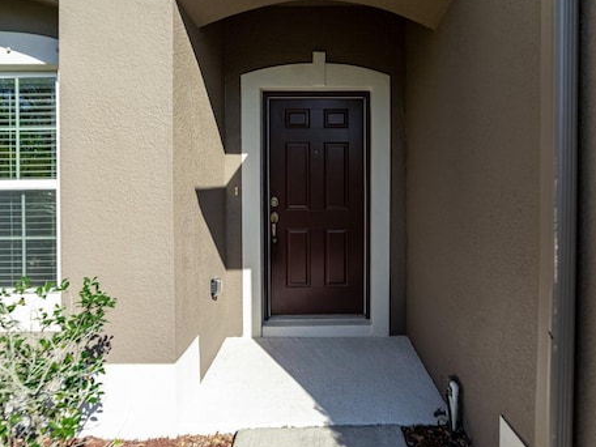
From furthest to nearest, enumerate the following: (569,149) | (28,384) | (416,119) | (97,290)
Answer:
1. (416,119)
2. (97,290)
3. (28,384)
4. (569,149)

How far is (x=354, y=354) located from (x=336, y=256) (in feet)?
3.26

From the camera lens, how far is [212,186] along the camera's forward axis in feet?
10.8

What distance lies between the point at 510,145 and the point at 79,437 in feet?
8.42

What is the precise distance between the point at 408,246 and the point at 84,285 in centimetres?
249

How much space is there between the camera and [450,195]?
2.49 meters

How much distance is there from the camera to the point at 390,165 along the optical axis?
3716mm

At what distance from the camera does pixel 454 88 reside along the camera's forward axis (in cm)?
240

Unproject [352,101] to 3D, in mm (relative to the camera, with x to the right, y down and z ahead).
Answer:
(499, -1115, 3891)

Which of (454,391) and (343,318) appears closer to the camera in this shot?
(454,391)

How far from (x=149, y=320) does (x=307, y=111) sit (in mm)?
2401

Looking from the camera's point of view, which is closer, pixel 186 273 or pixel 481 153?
pixel 481 153

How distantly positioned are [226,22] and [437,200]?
7.79 ft

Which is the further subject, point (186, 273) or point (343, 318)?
point (343, 318)

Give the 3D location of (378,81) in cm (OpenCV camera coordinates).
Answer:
(71, -124, 372)

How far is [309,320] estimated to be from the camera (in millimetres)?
3824

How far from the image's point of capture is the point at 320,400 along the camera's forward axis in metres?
2.59

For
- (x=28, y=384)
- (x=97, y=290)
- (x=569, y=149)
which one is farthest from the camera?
(x=97, y=290)

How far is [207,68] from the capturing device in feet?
10.2

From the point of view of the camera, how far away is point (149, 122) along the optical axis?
2.32m

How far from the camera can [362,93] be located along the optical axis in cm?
386

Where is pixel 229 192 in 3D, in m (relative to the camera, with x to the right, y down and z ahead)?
(-0.60, -0.27, 3.75)

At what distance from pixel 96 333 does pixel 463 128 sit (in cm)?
225
